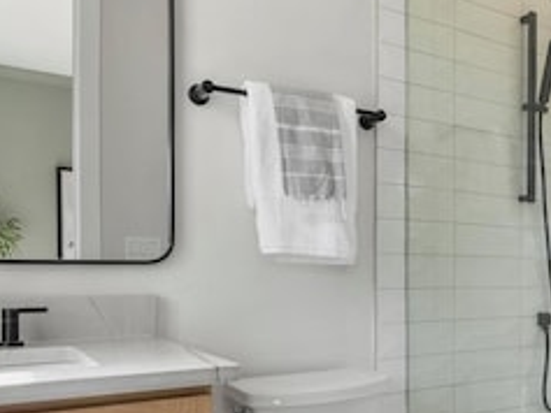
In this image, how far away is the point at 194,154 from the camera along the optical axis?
1.64 metres

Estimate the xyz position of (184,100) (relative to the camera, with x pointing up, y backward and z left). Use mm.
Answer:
(250, -1644, 211)

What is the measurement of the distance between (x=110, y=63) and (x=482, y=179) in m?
1.07

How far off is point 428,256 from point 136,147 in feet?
2.89

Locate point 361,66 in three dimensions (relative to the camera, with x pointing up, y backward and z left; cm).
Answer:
(40, -189, -26)

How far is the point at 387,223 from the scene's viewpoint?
1875 millimetres

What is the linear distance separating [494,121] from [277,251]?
0.82 meters

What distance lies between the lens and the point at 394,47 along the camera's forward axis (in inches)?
76.5

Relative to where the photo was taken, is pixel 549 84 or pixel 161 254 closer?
pixel 161 254

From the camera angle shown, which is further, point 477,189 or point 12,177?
point 477,189

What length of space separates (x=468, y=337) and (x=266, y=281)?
64 centimetres

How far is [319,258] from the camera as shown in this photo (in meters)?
1.59

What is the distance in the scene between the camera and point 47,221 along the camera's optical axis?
1.49m

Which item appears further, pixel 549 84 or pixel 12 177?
pixel 549 84

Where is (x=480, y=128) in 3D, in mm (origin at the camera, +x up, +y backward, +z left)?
(228, -1901, -622)

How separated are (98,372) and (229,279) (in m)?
0.69

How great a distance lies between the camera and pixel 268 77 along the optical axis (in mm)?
1748

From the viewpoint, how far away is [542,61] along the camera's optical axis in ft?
6.14

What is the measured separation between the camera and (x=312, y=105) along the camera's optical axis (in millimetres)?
1656

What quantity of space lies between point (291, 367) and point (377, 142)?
696 millimetres

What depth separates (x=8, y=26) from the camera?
1.52 m
